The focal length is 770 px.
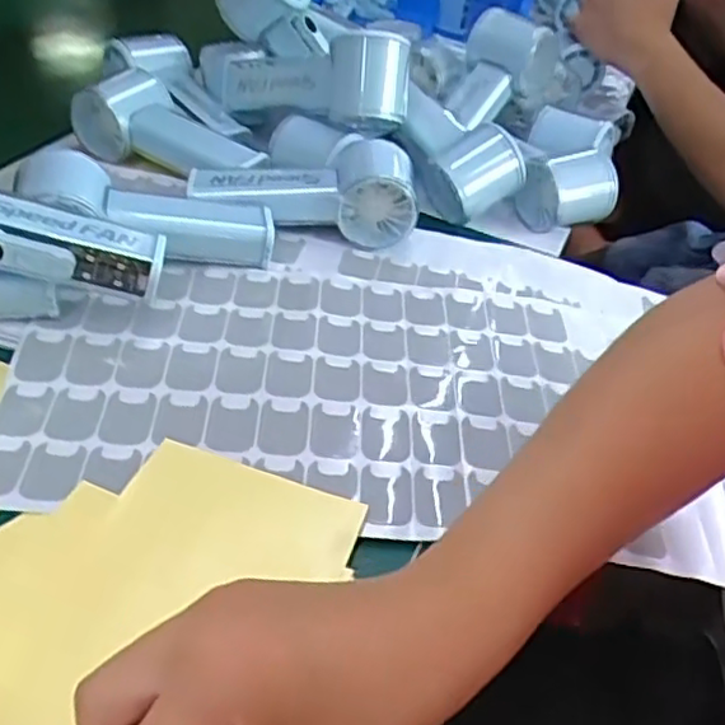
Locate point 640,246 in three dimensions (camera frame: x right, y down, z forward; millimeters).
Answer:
(378, -158, 1049)

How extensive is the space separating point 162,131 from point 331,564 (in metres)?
0.382

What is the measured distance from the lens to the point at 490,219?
1.929 feet

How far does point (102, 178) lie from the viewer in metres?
0.471

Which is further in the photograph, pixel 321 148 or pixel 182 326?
pixel 321 148

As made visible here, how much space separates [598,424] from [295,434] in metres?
0.153

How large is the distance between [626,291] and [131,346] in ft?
1.111

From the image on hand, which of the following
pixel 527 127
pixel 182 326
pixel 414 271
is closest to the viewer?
pixel 182 326

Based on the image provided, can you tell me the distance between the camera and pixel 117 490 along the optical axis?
36.2 cm

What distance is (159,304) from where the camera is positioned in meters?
0.457

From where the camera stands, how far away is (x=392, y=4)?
1.079 metres

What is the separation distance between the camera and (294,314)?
465 millimetres

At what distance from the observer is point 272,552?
1.104 ft

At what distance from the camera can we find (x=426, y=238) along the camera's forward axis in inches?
22.28

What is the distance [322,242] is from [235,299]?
9.0 centimetres

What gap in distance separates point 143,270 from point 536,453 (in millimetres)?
233

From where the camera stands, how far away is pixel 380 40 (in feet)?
1.761

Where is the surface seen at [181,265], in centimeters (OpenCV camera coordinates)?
(-11.5, -6.2, 49.0)

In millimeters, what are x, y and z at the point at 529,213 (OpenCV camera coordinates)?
(128, -114, 591)

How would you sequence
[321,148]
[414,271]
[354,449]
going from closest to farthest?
[354,449] < [414,271] < [321,148]

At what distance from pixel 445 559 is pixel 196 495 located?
136 mm

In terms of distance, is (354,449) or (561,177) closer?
(354,449)

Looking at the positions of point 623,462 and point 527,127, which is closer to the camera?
point 623,462
